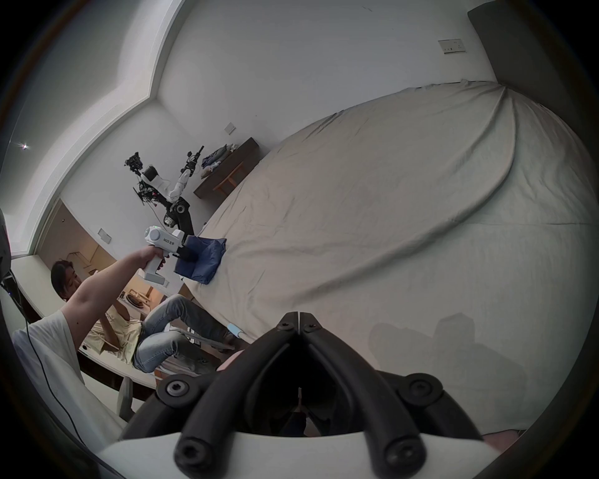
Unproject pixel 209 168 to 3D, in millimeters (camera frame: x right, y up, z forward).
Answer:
(-969, 766, 1659)

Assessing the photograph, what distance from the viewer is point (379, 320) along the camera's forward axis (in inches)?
7.63

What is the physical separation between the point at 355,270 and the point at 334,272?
0.123ft

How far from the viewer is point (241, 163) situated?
1.636 meters

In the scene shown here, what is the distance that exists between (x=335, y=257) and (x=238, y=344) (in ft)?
3.419

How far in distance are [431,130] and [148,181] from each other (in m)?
1.862

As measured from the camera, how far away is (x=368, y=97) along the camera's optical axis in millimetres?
922

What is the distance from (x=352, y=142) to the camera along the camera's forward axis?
59.6 cm

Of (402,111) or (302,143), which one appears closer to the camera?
(402,111)

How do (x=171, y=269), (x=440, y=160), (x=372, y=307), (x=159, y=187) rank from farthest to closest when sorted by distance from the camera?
(x=171, y=269) > (x=159, y=187) > (x=440, y=160) > (x=372, y=307)

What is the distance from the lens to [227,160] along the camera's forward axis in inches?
60.61

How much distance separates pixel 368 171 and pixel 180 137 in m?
2.716

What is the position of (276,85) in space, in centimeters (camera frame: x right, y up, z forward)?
(-19.0, 127.1, 109.2)

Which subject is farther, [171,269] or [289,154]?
[171,269]

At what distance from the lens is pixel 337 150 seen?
61.8 centimetres

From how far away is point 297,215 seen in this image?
47.7cm

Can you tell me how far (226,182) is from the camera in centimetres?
169.4

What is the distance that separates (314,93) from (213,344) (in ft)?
6.166

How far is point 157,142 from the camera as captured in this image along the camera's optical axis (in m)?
1.663

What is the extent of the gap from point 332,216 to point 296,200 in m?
0.183

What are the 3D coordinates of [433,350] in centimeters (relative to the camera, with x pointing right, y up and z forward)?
(14.5, -12.1, 13.0)

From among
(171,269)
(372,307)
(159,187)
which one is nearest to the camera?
(372,307)

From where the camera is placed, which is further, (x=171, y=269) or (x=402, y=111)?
(x=171, y=269)
